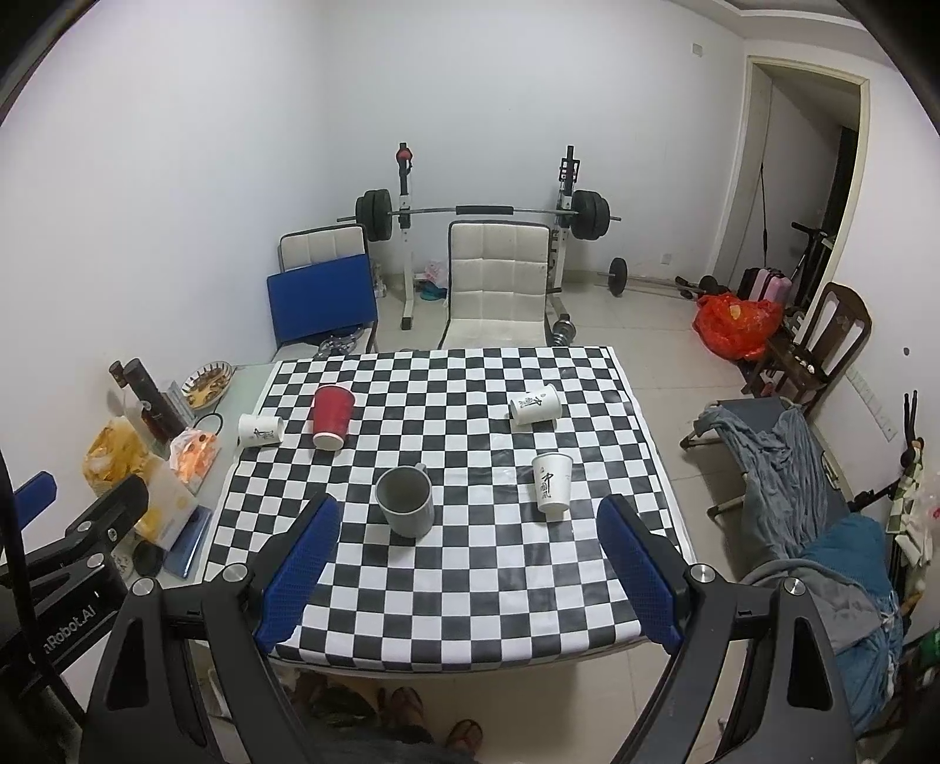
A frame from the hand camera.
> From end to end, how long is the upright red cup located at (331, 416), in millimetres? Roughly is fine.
132 mm
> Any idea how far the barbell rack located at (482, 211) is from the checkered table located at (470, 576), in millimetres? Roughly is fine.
1992 mm
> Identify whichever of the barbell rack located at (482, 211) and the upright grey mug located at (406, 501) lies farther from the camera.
the barbell rack
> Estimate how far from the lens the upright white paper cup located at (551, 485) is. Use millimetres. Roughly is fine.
578 mm
